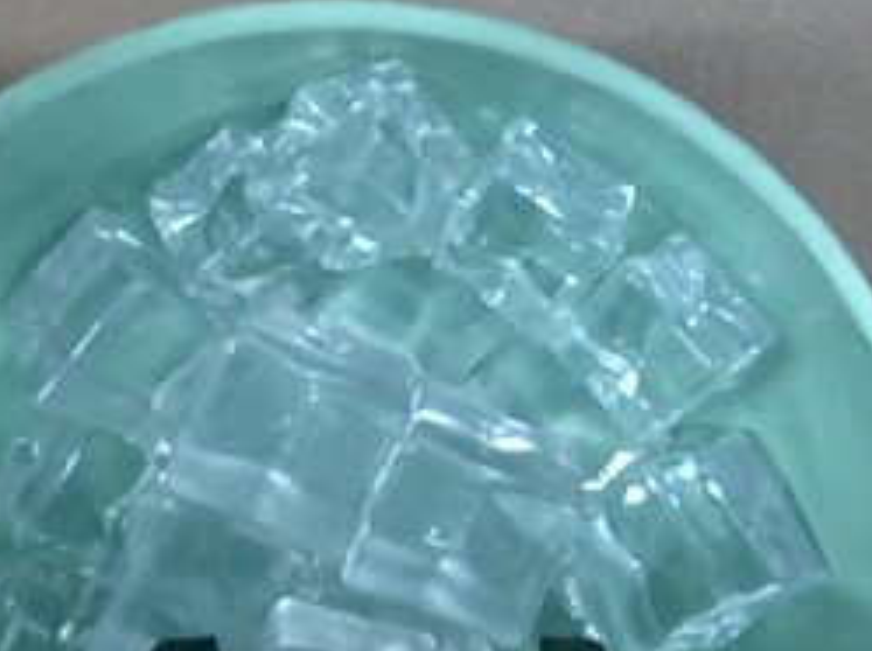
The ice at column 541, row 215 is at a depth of 16.2 cm.
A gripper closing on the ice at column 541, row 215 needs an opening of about 2.0 cm.
